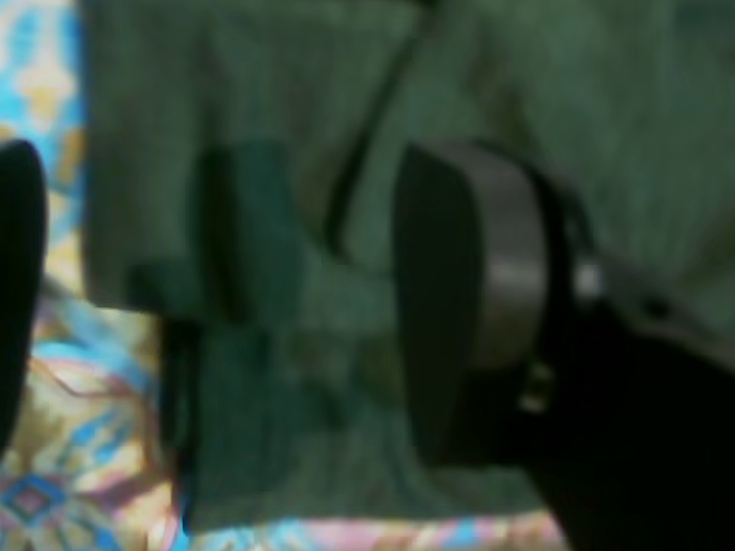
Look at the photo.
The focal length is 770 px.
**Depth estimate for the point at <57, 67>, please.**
16.3 cm.

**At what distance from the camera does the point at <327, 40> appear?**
The point at <327, 40> sits about 17.0 cm away.

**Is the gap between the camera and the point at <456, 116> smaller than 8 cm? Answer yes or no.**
no

